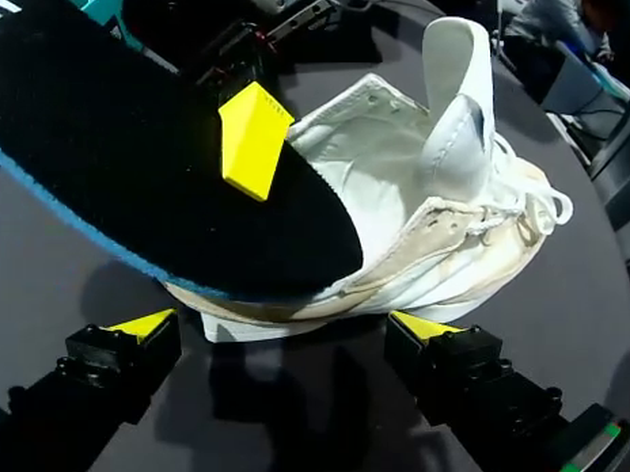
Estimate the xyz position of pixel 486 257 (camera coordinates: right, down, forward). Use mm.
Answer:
(98, 14, 143)

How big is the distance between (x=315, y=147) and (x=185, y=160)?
7.6 centimetres

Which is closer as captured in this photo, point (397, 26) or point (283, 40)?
point (283, 40)

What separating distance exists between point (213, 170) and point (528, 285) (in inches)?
9.82

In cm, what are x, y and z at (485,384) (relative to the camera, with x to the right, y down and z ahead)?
(4.5, 4.0, 5.8)

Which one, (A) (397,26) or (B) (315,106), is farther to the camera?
(A) (397,26)

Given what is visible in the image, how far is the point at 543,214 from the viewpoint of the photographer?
14.0cm

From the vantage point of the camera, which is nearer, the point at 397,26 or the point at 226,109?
the point at 226,109

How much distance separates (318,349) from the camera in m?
0.175

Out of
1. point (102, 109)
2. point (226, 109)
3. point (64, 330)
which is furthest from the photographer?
point (64, 330)

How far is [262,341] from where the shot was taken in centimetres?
17.6

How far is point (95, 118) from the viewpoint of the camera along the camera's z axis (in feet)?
0.179

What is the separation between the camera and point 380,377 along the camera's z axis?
0.168 m

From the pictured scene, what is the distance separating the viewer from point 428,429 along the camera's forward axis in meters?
0.151

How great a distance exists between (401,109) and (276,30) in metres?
0.079

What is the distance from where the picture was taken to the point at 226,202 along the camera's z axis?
0.087 m

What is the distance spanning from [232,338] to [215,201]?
0.114 meters

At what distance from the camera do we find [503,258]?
0.147 m

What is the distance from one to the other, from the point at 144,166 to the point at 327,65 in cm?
31.2

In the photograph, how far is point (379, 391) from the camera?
0.537 feet

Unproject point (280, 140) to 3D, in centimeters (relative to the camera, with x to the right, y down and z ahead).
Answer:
(-1.3, -3.6, 10.5)

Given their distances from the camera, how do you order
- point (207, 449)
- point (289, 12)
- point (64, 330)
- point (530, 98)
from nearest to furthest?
point (289, 12)
point (207, 449)
point (64, 330)
point (530, 98)

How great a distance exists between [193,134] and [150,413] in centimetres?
18.5
